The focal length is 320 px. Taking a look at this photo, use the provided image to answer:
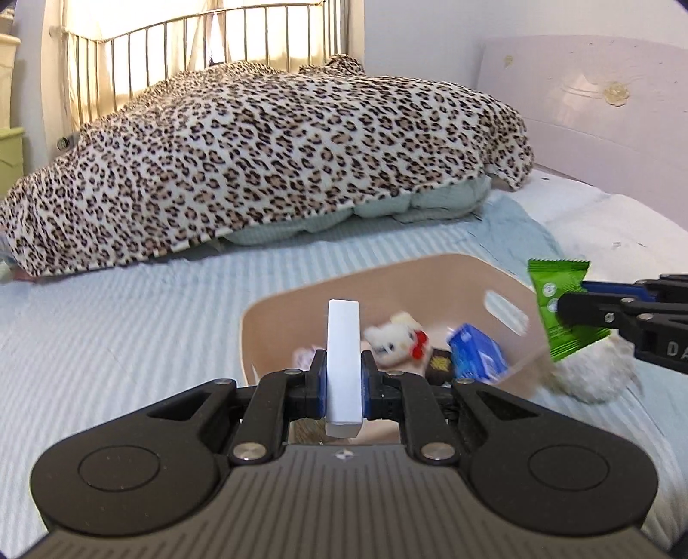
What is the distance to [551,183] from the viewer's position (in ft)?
2.591

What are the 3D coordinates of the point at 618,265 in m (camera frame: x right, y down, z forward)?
(0.547, -0.029, 0.468)

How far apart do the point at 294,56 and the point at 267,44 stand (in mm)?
183

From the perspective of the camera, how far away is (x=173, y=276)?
57.5cm

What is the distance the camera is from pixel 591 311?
142 mm

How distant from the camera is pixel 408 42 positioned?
108.9 cm

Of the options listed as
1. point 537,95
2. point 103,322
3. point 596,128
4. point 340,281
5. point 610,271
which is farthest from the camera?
point 537,95

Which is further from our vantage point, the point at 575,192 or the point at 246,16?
the point at 246,16

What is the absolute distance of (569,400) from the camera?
0.306 meters

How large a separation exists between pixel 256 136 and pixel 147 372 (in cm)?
46.9

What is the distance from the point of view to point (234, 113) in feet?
1.859

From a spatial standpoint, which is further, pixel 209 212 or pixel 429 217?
pixel 429 217

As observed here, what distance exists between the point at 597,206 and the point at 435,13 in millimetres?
1084

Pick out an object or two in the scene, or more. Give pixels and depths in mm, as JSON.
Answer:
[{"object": "tan bin", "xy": [275, 326], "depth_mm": 352}, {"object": "white box", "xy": [342, 344], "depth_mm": 133}, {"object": "white cat plush", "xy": [397, 338], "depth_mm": 380}, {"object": "pale blue striped sheet", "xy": [128, 326], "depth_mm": 443}, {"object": "blue carton", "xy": [475, 352], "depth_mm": 318}, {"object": "small dark packet", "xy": [439, 366], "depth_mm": 347}]

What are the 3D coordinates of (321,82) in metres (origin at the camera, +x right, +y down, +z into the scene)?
(-0.055, -0.466, 0.655)

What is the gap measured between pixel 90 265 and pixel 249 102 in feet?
1.695

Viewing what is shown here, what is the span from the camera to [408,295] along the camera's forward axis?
0.408m

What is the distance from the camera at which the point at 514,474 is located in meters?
0.048
